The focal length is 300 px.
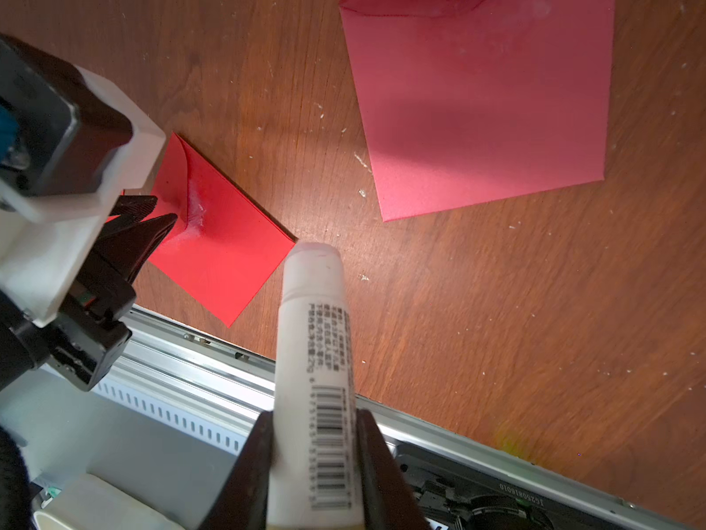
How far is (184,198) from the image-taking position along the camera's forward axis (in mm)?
201

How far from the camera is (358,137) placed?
0.168 meters

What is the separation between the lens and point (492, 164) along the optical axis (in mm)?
163

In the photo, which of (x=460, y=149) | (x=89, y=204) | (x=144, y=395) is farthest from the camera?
(x=144, y=395)

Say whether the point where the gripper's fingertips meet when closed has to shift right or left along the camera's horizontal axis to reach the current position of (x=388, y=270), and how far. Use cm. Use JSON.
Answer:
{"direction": "right", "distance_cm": 3.2}

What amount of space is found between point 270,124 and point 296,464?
0.164 meters

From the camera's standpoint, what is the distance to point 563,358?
0.662 feet

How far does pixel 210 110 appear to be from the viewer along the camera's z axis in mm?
174

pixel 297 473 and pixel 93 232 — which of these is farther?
pixel 93 232

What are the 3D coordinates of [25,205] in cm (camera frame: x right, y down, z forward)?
(-10.3, -1.8, 8.2)

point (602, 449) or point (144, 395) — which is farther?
point (144, 395)

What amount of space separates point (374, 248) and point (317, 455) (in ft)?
0.443

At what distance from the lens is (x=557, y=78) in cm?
14.4

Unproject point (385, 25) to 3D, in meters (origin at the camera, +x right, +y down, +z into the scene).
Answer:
(0.015, -0.108, 0.145)

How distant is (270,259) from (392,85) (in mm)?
128

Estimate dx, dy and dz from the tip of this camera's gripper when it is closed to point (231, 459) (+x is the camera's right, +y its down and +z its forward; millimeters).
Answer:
(-128, 155, 229)

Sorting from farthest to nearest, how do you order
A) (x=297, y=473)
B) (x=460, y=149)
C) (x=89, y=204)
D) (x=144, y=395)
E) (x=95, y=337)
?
(x=144, y=395) → (x=460, y=149) → (x=95, y=337) → (x=89, y=204) → (x=297, y=473)

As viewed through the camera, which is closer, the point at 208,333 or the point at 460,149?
the point at 460,149

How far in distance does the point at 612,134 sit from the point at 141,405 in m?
0.452

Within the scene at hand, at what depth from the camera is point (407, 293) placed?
0.203 metres

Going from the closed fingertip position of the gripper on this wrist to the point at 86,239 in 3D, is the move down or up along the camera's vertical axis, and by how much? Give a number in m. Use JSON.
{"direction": "up", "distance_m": 0.059}

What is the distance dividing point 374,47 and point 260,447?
0.166 metres

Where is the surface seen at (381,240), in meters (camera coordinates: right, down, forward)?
(0.017, -0.015, 0.191)

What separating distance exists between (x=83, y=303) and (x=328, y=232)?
5.32 inches

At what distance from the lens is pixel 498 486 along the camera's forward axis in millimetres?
261

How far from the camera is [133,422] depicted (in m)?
0.338

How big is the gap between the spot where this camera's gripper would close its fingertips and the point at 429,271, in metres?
0.122
